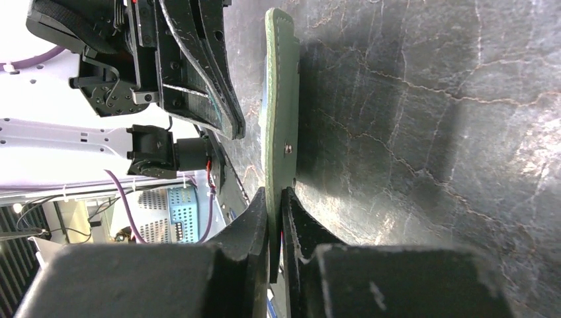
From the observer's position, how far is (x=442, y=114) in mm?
103

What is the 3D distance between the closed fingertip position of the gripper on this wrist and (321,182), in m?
0.049

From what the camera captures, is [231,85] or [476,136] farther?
[231,85]

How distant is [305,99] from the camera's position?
198mm

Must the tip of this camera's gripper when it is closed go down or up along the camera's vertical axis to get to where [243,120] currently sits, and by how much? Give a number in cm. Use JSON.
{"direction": "up", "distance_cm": 4.5}

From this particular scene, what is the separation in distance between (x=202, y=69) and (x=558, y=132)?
0.610 feet

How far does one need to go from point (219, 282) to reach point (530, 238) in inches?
3.56

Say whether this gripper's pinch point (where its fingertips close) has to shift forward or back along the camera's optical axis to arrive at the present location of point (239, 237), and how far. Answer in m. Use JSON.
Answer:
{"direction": "back", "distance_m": 0.067}

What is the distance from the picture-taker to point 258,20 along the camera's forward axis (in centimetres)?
27.2

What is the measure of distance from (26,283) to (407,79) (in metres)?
5.779

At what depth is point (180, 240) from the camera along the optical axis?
2.913ft

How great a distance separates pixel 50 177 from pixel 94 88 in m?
0.596

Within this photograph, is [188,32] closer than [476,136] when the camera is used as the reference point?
No

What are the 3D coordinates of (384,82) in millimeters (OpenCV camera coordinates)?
(48, -35, 128)

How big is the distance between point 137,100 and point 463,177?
0.749 ft

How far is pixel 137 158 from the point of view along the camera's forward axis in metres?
0.453

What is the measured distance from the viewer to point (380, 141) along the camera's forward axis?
135 millimetres

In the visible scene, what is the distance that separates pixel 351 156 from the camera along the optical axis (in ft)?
0.511

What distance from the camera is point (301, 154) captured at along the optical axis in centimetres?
21.1

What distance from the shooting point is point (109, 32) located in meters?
0.257

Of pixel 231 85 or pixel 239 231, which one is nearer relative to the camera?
pixel 239 231

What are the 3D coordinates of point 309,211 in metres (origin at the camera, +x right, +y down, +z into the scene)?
(0.022, 0.037, 0.206)

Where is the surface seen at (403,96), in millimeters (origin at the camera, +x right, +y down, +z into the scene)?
(52, -27, 119)

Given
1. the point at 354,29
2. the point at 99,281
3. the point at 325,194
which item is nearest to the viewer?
the point at 99,281

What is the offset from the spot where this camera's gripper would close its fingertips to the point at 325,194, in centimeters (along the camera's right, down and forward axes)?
(3.2, 0.5, 3.4)

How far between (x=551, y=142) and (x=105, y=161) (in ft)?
1.639

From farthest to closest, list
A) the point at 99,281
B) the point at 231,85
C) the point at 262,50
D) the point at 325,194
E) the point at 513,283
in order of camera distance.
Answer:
the point at 262,50, the point at 231,85, the point at 325,194, the point at 513,283, the point at 99,281
